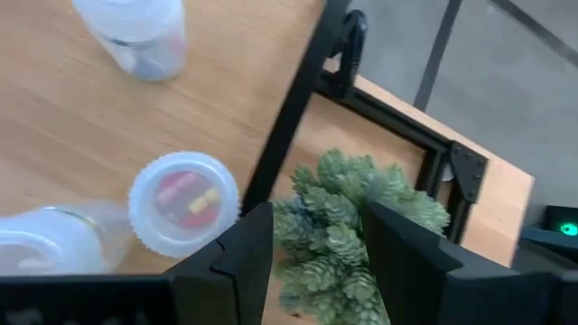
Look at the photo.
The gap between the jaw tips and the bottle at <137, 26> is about 88 mm.
